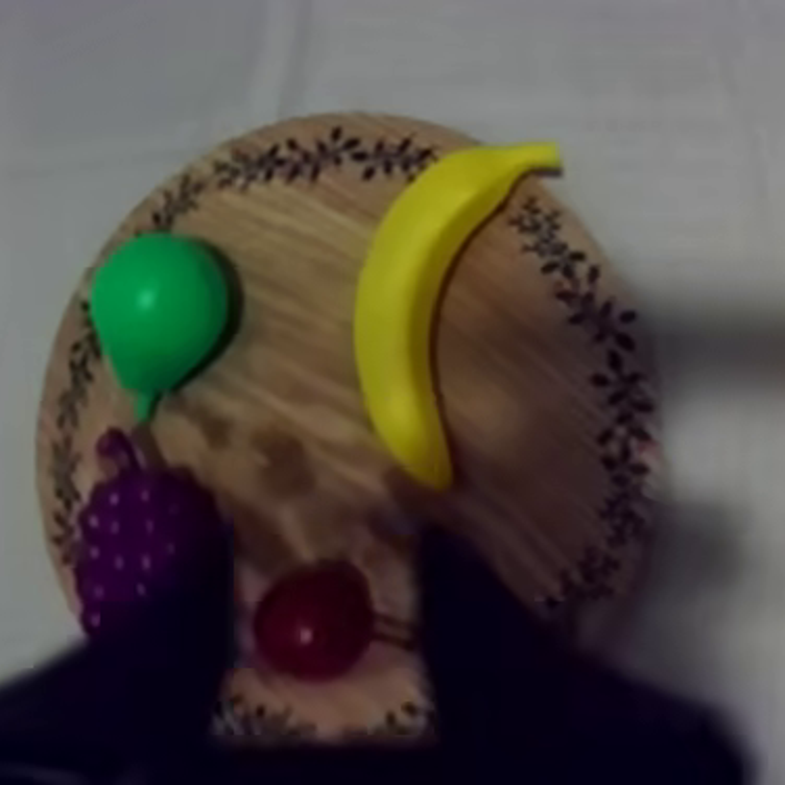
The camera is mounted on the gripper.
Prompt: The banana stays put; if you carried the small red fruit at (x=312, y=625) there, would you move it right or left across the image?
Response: right

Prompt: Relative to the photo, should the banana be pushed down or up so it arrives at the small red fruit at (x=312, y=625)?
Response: down

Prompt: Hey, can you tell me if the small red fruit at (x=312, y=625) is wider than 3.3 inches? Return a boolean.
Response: false

